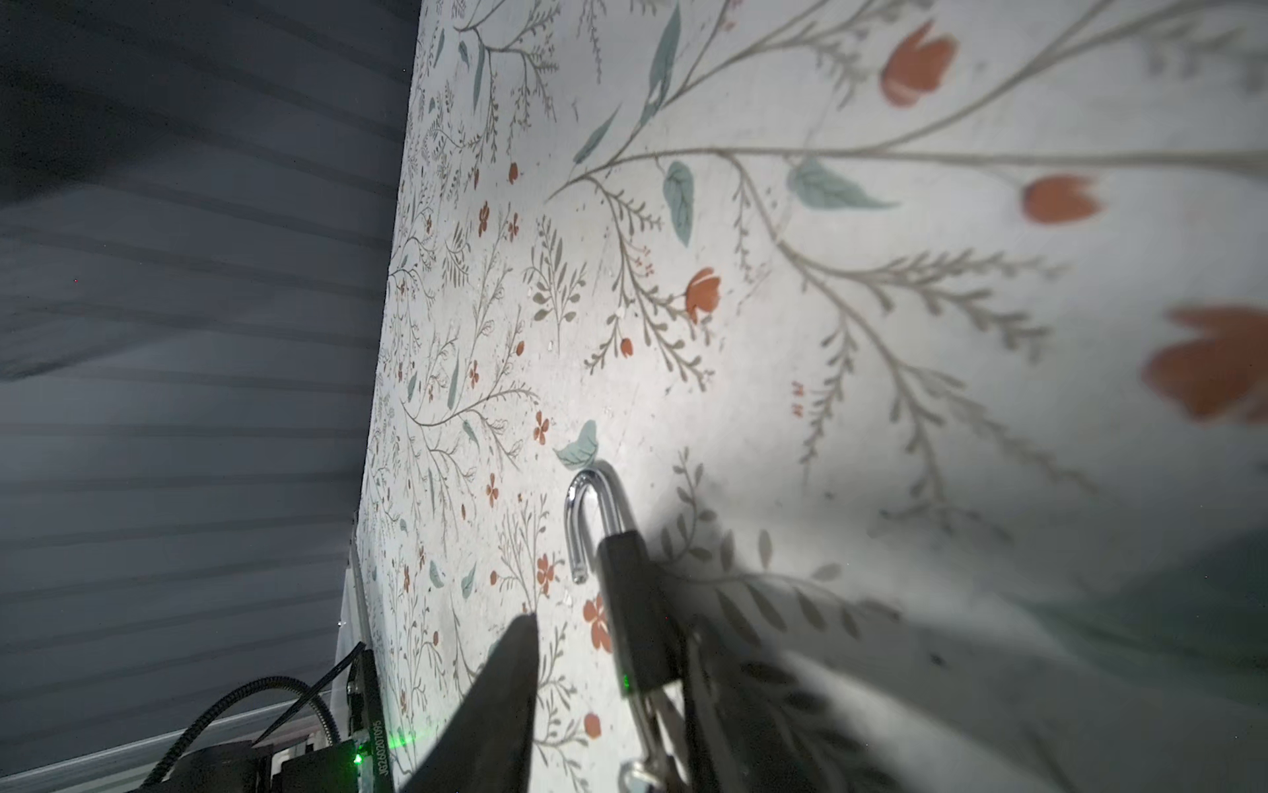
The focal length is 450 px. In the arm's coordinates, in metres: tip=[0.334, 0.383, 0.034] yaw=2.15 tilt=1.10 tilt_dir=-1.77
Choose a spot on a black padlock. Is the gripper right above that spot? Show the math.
Black padlock: pixel (635, 618)
Going straight down, the gripper lands at: (647, 630)
Error right in the picture ≈ -0.003 m
Error up in the picture ≈ 0.002 m
Picture right, in the arm's axes = (cos(yaw), sin(yaw)) = (cos(2.15), sin(2.15)) = (-0.547, 0.837)
Picture up, in the arm's axes = (-sin(yaw), cos(yaw)) = (-0.837, -0.547)
Move = error right × picture right + error up × picture up = -0.003 × (-0.547, 0.837) + 0.002 × (-0.837, -0.547) = (0.000, -0.004) m
Target = tip + move = (0.334, 0.383) + (0.000, -0.004) = (0.334, 0.379) m
Distance to move = √(0.000² + (-0.004)²) = 0.004 m
Lined up (within 0.02 m)? 0.004 < 0.02, so yes
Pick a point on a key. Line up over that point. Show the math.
Key: pixel (652, 718)
Going straight down, the gripper lands at: (647, 630)
Error right in the picture ≈ -0.005 m
Error up in the picture ≈ -0.019 m
Picture right, in the arm's axes = (cos(yaw), sin(yaw)) = (cos(2.15), sin(2.15)) = (-0.547, 0.837)
Picture up, in the arm's axes = (-sin(yaw), cos(yaw)) = (-0.837, -0.547)
Move = error right × picture right + error up × picture up = -0.005 × (-0.547, 0.837) + (-0.019) × (-0.837, -0.547) = (0.019, 0.006) m
Target = tip + move = (0.334, 0.383) + (0.019, 0.006) = (0.353, 0.389) m
Distance to move = √(0.019² + 0.006²) = 0.01992 m
Lined up before the move (within 0.02 m)? 0.01992 < 0.02, so yes
